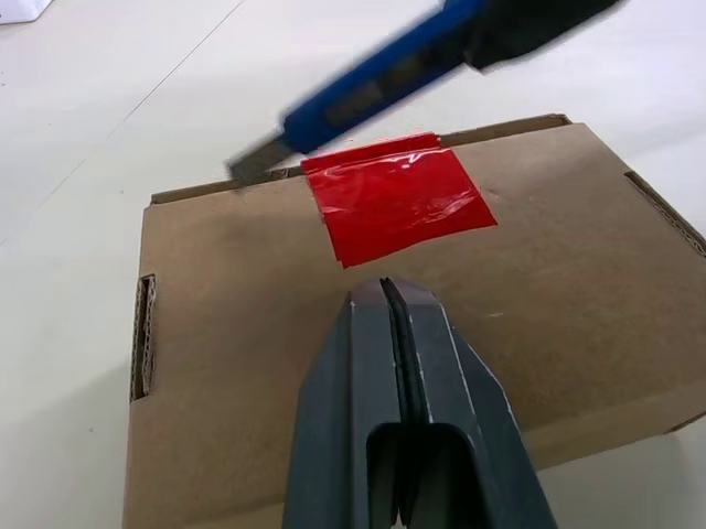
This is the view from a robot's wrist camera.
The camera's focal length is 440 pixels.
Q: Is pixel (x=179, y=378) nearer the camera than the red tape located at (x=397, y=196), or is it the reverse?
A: Pixel (x=179, y=378) is closer to the camera.
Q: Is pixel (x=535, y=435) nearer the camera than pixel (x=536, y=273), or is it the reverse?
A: Pixel (x=535, y=435) is closer to the camera.
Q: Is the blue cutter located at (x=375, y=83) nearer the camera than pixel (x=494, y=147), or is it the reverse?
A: The blue cutter located at (x=375, y=83) is closer to the camera.
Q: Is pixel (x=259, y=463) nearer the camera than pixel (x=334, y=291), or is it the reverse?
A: Pixel (x=259, y=463) is closer to the camera.
